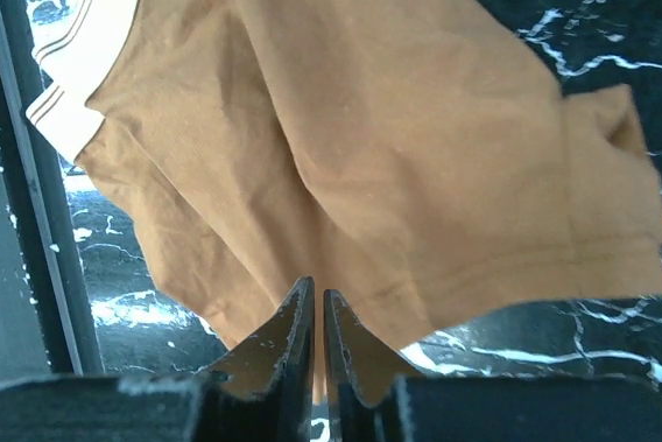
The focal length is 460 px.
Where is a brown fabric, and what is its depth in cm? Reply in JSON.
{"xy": [326, 117], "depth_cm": 16.5}
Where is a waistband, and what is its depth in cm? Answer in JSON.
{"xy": [77, 61], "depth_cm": 19.9}
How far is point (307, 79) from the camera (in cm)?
16.2
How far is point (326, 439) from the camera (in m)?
0.224
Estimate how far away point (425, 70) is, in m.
0.150
